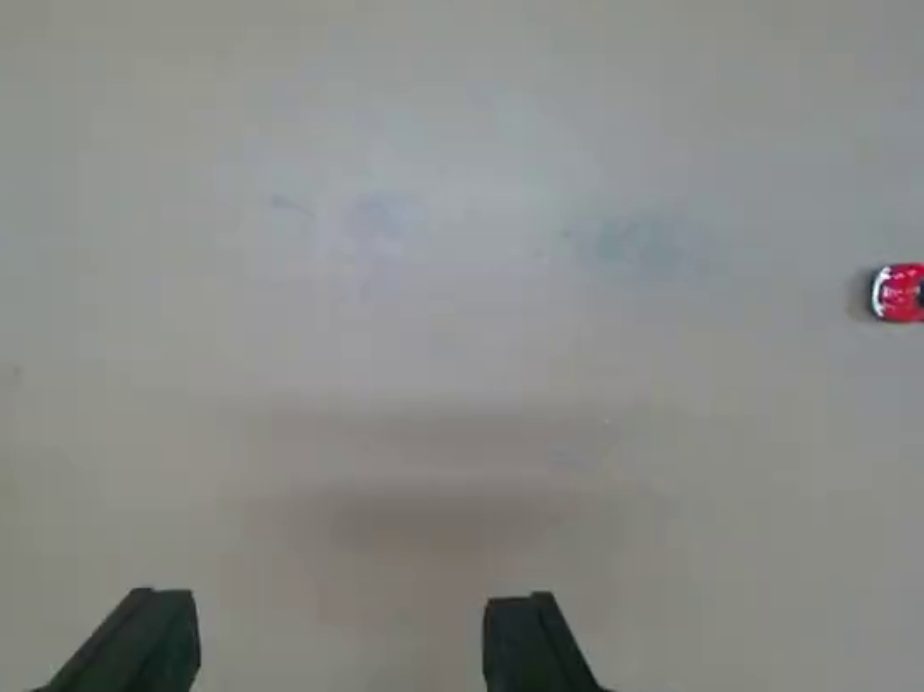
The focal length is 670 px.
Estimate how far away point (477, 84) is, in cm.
54.1
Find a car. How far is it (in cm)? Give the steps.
Location: (905, 293)
Edges: (903, 264), (903, 323)
Span in the image = 323 - 264 = 59 px
Actual span ~ 4.8 cm
Distance = focal length * actual span / span in the image = 670 * 4.8 / 59 = 54.5 cm
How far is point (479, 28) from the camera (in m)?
0.54
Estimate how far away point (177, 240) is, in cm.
57.1
